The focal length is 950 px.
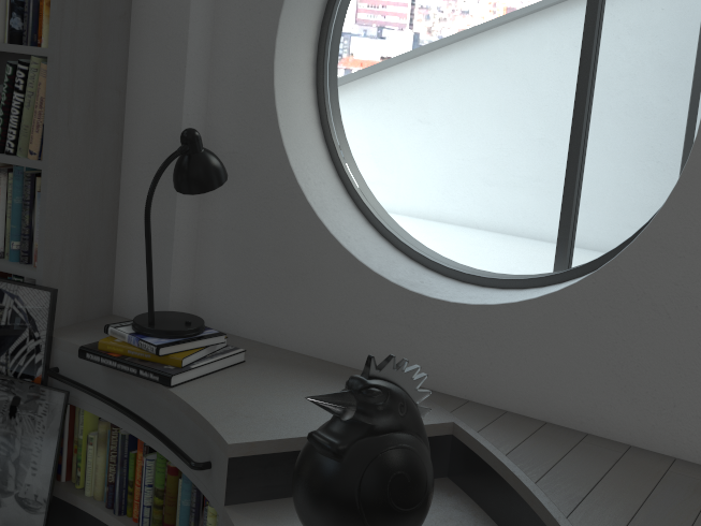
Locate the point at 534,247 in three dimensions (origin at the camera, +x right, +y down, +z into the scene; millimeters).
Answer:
(4407, -371, 22667)

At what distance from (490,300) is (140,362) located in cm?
111

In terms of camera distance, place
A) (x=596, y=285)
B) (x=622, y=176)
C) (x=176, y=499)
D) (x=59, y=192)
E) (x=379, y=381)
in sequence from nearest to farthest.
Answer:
1. (x=379, y=381)
2. (x=596, y=285)
3. (x=176, y=499)
4. (x=59, y=192)
5. (x=622, y=176)

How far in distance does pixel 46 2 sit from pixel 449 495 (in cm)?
205

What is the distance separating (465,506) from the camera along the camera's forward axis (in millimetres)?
2715

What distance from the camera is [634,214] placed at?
1516 inches

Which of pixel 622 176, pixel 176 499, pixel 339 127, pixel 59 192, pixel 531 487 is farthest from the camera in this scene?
pixel 622 176

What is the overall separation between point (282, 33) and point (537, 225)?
20.2 m

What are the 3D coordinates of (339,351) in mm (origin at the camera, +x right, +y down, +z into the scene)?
(-35, 301, 3295)

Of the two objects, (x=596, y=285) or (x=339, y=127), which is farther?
(x=339, y=127)

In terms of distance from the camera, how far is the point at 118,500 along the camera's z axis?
3.22m

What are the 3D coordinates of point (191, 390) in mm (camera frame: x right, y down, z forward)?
(-476, 381, 2935)

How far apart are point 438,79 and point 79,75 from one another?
20497 mm

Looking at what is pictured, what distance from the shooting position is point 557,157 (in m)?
22.7

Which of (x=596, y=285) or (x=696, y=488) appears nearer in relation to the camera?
(x=696, y=488)

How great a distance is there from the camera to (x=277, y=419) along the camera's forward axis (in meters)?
2.77

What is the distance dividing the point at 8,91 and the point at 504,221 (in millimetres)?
20416

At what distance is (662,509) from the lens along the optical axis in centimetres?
239

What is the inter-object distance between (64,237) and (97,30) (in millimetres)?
728

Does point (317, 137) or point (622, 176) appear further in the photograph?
point (622, 176)

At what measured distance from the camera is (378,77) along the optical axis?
23.4 meters

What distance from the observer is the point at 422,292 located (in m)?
3.11

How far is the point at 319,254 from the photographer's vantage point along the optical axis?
329 centimetres
